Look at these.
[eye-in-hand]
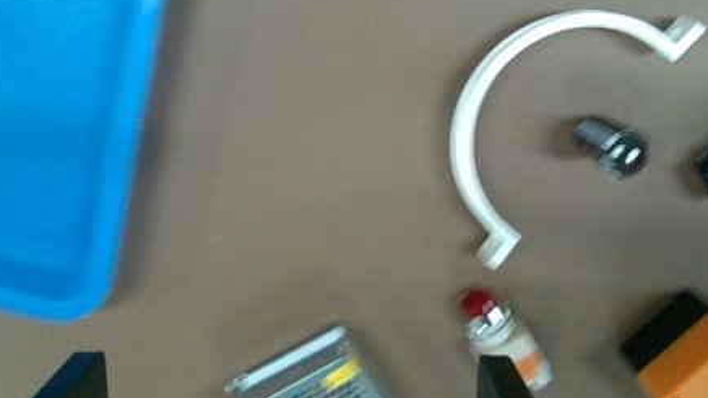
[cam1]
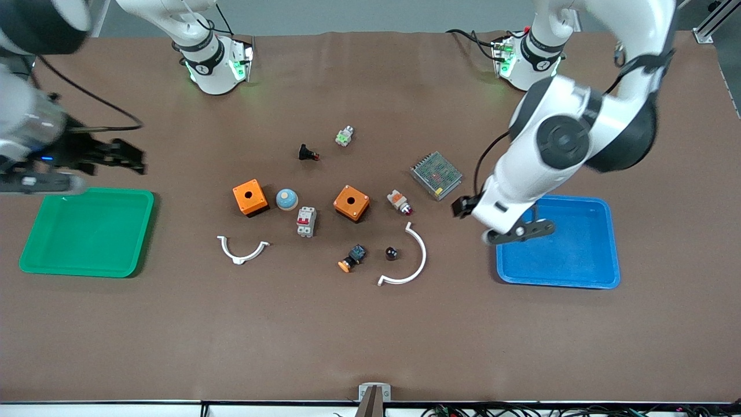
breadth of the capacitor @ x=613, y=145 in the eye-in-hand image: 25 millimetres.
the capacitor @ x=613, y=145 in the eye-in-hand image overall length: 48 millimetres.
